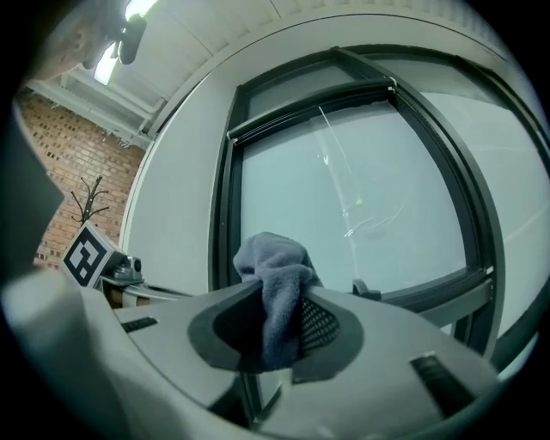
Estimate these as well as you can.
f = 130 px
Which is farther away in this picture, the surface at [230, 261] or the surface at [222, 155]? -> the surface at [222, 155]
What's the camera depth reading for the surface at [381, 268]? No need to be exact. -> around 28 cm
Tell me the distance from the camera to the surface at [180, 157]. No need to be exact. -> around 44 cm
